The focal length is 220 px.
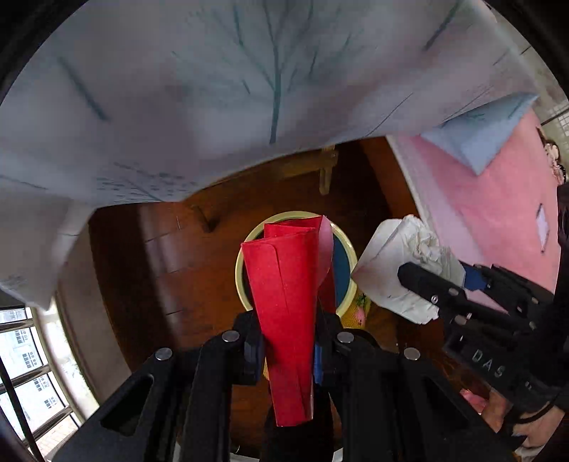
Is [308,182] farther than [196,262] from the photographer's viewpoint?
Yes

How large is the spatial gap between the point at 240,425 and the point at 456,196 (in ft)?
3.05

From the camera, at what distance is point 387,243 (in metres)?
0.14

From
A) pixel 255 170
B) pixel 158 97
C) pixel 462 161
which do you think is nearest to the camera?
pixel 158 97

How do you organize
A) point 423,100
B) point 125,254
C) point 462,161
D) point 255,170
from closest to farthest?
point 423,100 → point 462,161 → point 255,170 → point 125,254

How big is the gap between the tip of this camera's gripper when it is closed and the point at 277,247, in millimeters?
62

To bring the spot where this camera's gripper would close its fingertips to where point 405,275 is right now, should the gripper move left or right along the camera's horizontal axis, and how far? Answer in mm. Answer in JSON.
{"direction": "right", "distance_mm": 78}

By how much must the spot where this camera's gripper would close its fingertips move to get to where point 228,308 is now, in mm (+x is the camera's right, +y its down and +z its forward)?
(-163, 167, 488)

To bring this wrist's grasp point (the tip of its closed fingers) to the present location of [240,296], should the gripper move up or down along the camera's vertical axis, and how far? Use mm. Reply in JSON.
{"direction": "down", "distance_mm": 66}

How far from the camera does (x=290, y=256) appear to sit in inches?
3.04

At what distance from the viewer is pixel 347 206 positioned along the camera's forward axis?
701mm

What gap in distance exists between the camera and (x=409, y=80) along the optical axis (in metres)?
0.11

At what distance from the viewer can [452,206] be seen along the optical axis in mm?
320

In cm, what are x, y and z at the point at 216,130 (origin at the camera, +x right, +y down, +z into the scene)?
(-4.0, -6.6, 11.6)

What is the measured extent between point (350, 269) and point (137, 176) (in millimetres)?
397

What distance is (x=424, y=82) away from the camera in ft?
0.36

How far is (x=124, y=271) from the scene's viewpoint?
581 mm

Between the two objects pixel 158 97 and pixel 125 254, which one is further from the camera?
pixel 125 254

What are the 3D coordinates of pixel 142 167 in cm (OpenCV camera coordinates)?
(-9.2, -4.8, 11.6)

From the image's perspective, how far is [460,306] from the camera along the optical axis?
7.9 cm

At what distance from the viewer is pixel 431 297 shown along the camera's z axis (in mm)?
103

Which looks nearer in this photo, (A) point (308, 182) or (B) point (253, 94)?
(B) point (253, 94)

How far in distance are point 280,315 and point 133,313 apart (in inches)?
28.67

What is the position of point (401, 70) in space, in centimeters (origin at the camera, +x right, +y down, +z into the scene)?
(7.7, -11.1, 9.5)

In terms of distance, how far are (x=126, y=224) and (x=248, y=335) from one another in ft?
2.42

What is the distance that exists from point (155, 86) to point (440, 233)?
500 millimetres

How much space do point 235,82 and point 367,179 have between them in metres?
0.73
